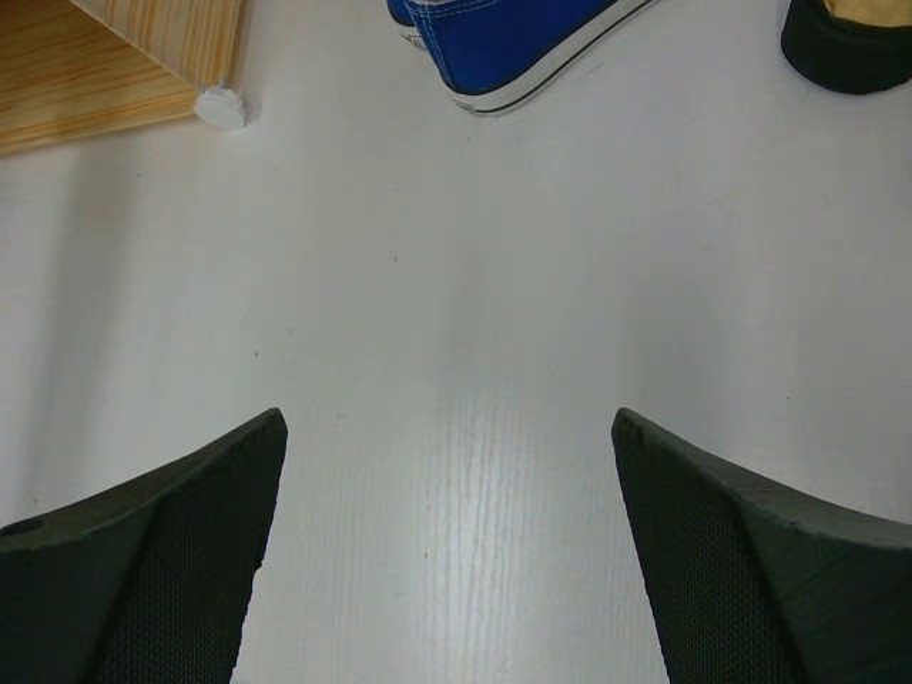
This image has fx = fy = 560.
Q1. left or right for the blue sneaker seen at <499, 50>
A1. right

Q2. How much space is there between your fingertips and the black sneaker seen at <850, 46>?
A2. 9.9 inches

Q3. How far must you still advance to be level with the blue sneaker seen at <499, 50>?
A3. 9.4 inches

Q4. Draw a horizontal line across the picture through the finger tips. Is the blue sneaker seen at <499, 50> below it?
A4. no

